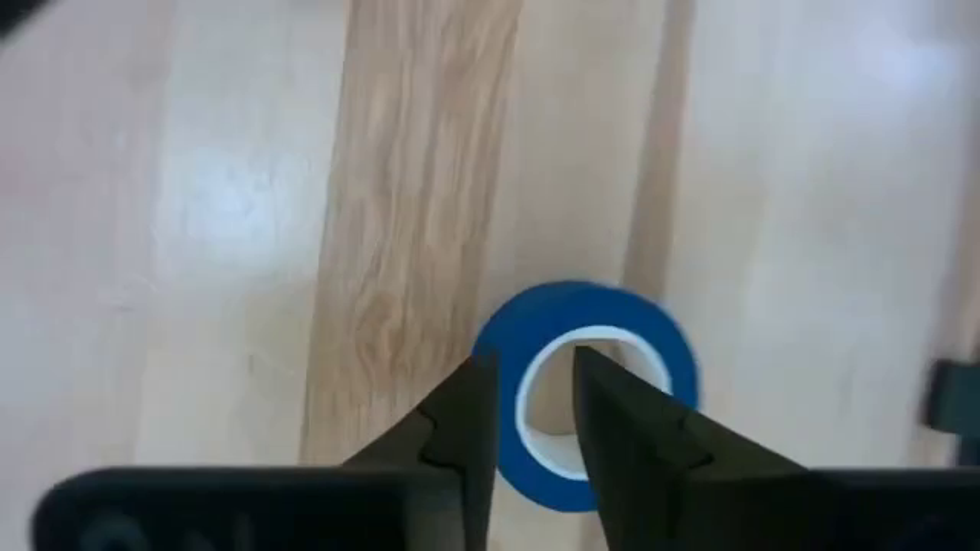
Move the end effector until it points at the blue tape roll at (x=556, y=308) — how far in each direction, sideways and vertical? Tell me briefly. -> Move the gripper 6 millimetres right and 4 millimetres up.
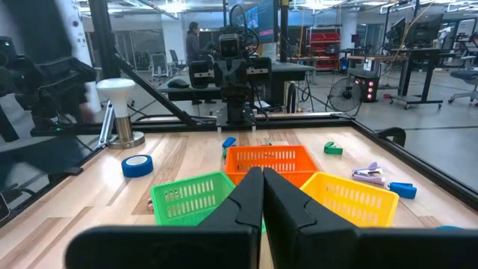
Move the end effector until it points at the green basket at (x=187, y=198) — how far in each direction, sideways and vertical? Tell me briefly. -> Move the gripper 92 millimetres left and 164 millimetres down.
